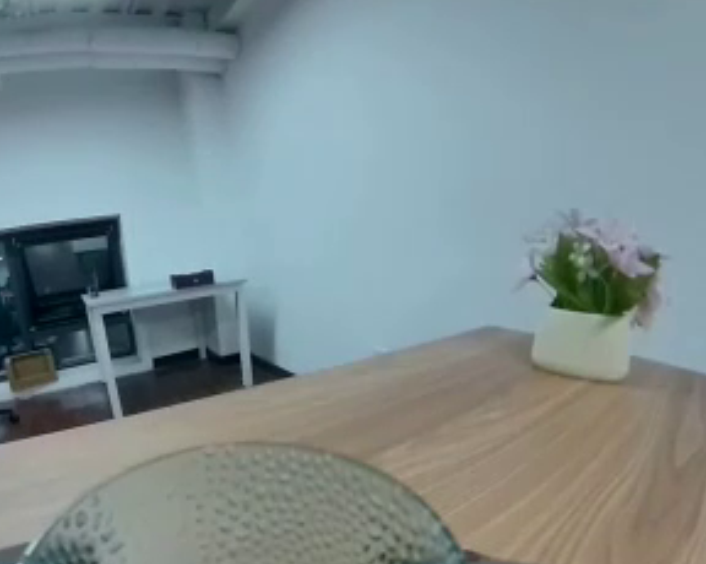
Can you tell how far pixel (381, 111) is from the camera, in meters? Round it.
Around 1.62 m.

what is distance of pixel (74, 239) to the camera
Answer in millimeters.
Around 2536 mm.

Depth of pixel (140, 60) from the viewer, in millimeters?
Around 2152 mm.

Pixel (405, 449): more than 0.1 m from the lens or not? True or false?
True.

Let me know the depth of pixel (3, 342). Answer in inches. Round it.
Around 85 in.

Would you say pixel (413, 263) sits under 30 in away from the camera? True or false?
False.

